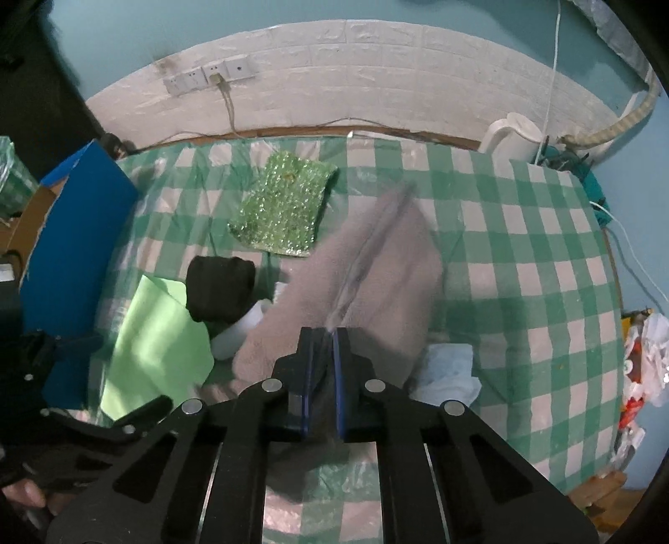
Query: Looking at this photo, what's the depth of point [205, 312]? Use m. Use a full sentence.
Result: Seen from the camera, point [205, 312] lies at a depth of 0.173 metres.
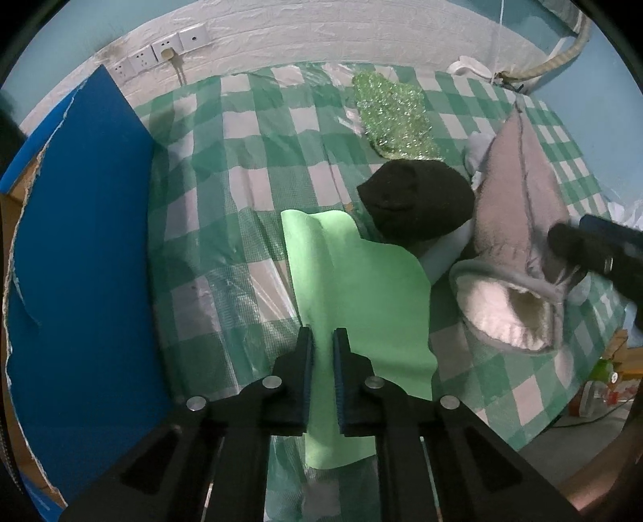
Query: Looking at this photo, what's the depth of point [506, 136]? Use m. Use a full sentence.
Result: Seen from the camera, point [506, 136] lies at a depth of 0.119 metres.
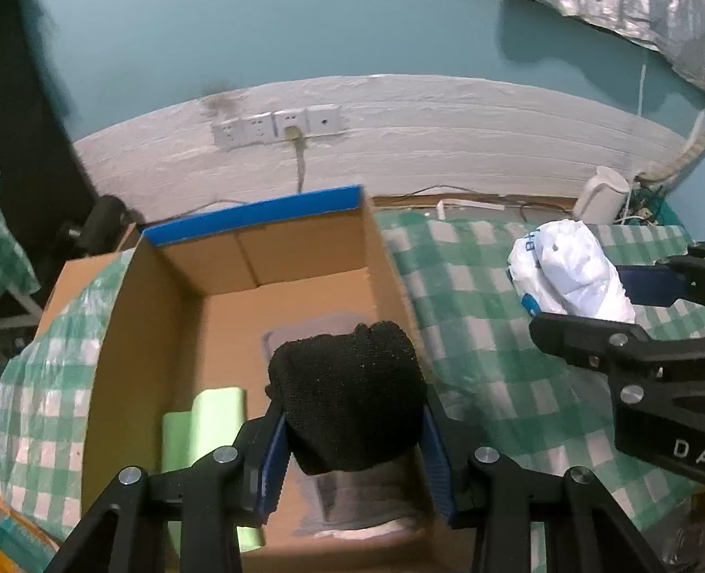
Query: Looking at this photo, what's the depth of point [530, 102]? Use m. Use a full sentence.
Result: Seen from the camera, point [530, 102] lies at a depth of 0.704 metres.
